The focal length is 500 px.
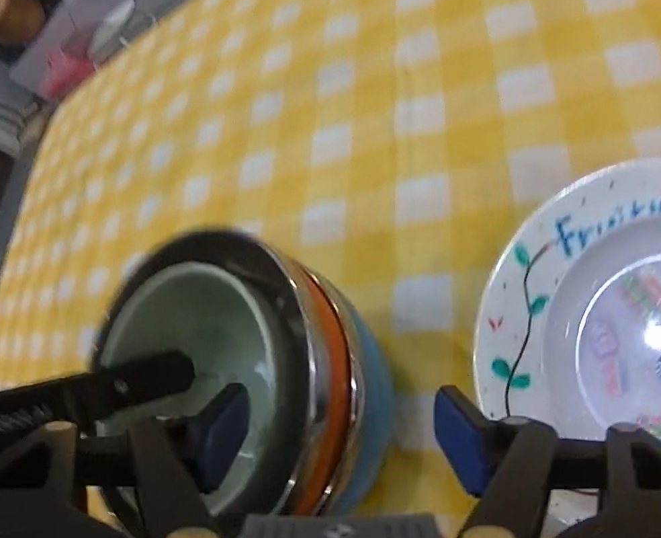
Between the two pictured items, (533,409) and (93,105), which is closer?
(533,409)

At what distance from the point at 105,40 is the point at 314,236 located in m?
1.637

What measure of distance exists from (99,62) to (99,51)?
51mm

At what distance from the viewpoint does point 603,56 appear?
0.720ft

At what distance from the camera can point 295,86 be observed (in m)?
0.352

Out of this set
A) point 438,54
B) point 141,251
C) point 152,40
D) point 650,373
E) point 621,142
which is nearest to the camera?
point 650,373

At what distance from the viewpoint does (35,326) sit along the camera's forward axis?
19.18 inches

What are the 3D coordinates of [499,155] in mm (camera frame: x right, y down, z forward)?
(84, -57, 238)

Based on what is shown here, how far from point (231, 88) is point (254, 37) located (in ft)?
0.192

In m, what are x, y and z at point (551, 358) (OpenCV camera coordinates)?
(0.088, 0.035, 0.184)

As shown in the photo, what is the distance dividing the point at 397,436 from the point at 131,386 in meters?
0.118

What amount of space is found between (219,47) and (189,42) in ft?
0.249

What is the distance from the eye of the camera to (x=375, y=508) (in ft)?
0.695

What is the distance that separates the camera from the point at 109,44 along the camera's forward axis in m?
1.501

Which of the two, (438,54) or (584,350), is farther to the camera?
(438,54)

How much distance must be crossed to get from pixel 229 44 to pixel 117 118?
18.4 cm

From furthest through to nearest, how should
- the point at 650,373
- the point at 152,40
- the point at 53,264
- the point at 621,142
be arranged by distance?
1. the point at 152,40
2. the point at 53,264
3. the point at 621,142
4. the point at 650,373

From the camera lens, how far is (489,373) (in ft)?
0.608

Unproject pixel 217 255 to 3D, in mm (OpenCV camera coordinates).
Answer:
(-42, -5, 186)

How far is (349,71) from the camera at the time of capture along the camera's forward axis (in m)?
0.325

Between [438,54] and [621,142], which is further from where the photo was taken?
[438,54]

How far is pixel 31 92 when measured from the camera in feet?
7.420

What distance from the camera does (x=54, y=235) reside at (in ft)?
1.747
